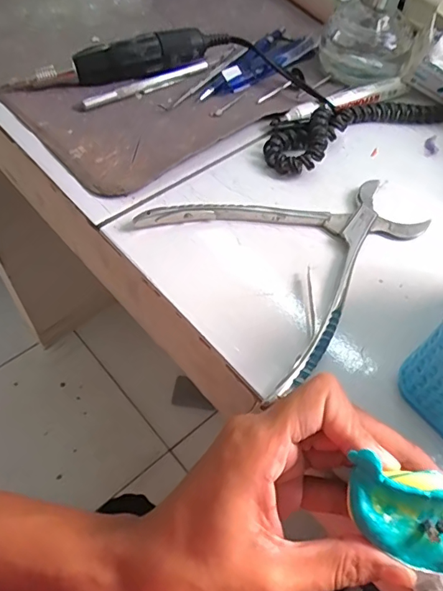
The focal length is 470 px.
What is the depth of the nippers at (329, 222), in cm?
30.0
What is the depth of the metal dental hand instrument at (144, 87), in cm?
38.4
